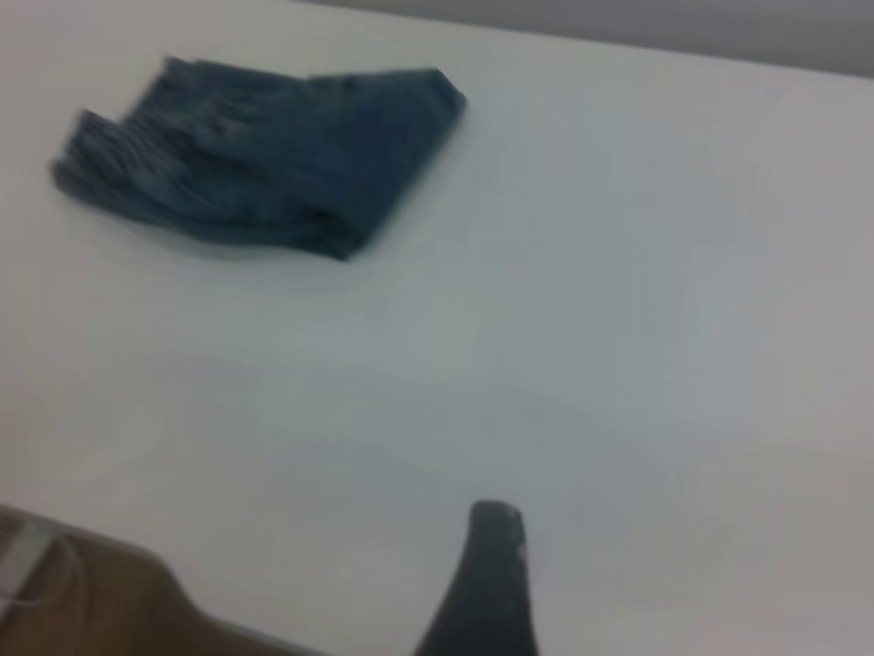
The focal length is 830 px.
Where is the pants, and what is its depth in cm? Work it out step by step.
Location: (260, 157)
Edges: (62, 150), (425, 166)
Apparent size = sqrt((425 - 62)**2 + (166 - 150)**2) = 363 px
Physical size ~ 28.9 cm
Distance from the camera = focal length * physical size / apparent size = 830 * 28.9 / 363 = 66.1 cm
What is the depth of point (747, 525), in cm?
46.7
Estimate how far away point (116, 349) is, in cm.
57.8
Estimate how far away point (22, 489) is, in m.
0.515
